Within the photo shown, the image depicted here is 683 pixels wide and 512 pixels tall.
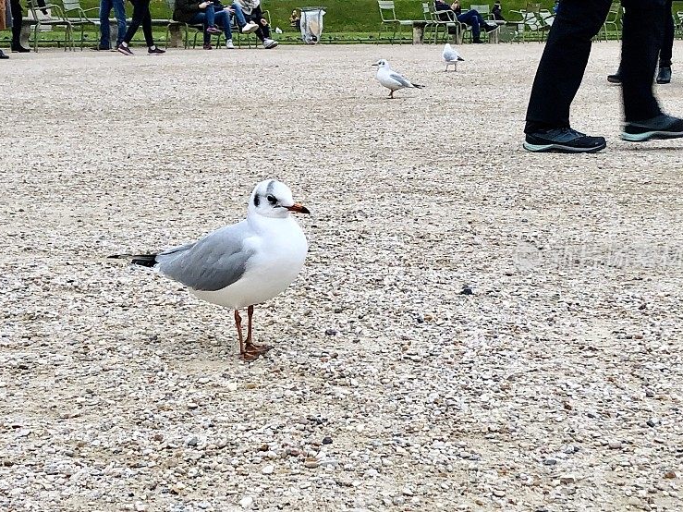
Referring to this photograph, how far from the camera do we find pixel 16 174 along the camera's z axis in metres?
6.68

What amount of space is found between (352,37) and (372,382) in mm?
29881

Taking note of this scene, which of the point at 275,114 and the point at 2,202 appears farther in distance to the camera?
the point at 275,114

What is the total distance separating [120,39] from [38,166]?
13.6m

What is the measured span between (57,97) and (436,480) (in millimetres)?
9590

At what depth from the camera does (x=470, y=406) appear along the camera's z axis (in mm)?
2890

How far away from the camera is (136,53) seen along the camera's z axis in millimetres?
20359

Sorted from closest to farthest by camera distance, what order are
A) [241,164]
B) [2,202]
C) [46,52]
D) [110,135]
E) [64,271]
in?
[64,271] → [2,202] → [241,164] → [110,135] → [46,52]

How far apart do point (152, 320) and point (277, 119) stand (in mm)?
5843

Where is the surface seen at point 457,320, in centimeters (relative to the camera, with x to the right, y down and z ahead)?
(38, 21, 364)

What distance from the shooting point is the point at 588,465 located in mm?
2529

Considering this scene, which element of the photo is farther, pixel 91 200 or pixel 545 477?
pixel 91 200

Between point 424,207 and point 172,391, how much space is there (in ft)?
8.67

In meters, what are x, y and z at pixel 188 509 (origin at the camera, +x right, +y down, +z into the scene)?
(-0.33, 0.54, 2.34)

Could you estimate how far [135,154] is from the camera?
24.3 ft

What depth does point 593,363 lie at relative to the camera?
10.5ft

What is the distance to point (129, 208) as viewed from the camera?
18.1 ft

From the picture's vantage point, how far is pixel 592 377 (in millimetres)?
3080

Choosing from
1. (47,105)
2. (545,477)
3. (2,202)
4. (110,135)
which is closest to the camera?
(545,477)

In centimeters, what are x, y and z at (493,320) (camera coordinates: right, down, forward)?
(51, 21, 363)

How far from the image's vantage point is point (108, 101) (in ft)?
36.0

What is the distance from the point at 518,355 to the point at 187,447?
111 cm

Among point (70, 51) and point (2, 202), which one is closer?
point (2, 202)
